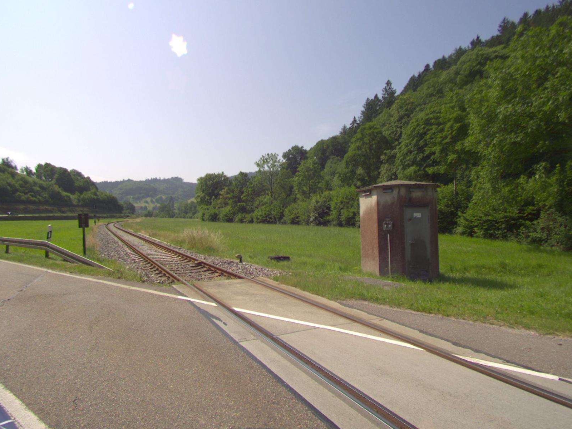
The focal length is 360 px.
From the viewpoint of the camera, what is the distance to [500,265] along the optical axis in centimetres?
1517

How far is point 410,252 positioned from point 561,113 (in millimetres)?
13952

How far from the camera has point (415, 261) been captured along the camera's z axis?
29.8 feet

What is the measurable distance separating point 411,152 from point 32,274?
82.1m

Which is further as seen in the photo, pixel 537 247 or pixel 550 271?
pixel 537 247

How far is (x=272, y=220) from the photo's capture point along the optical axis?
76977 mm

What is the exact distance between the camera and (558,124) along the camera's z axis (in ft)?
62.6

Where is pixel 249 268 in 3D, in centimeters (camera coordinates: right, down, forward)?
(-118, 168, 1145)

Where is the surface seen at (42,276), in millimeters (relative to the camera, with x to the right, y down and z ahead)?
(-6198, 1546, 8659)

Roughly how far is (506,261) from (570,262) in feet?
9.63

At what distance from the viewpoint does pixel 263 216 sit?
78.0 metres

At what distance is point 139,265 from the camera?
12.6m

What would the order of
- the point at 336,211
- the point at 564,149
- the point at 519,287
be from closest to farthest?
the point at 519,287
the point at 564,149
the point at 336,211

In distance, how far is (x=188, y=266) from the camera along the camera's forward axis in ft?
40.4

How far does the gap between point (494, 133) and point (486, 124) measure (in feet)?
3.19

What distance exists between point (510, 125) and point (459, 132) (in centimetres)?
1399

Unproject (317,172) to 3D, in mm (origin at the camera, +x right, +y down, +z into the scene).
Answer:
(6417, -8343, 73412)

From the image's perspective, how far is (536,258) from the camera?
57.3 feet

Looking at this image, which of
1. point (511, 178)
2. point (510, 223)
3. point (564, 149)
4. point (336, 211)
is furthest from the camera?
point (336, 211)

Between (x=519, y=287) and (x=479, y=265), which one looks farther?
(x=479, y=265)

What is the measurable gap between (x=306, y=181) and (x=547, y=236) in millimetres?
50613

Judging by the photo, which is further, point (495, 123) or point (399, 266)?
point (495, 123)

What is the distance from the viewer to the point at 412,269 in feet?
29.8
